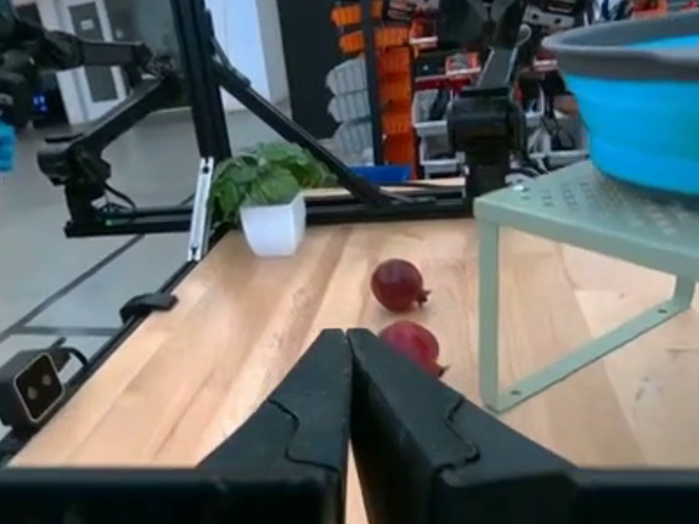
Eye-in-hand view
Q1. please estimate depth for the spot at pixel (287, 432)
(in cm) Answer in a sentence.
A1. Relative to the camera, the spot at pixel (287, 432) sits at a depth of 6.5 cm.

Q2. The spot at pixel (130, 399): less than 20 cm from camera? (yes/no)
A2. No

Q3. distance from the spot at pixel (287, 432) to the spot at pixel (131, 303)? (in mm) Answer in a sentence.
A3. The straight-line distance between the spot at pixel (287, 432) and the spot at pixel (131, 303) is 570 mm.

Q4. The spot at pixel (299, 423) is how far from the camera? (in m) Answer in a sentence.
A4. From the viewpoint of this photo, the spot at pixel (299, 423) is 0.067 m away.

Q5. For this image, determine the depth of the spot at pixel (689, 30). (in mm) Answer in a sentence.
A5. The distance from the camera to the spot at pixel (689, 30) is 379 mm.

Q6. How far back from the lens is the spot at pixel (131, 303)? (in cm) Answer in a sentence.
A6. The distance between the lens and the spot at pixel (131, 303) is 58.6 cm.

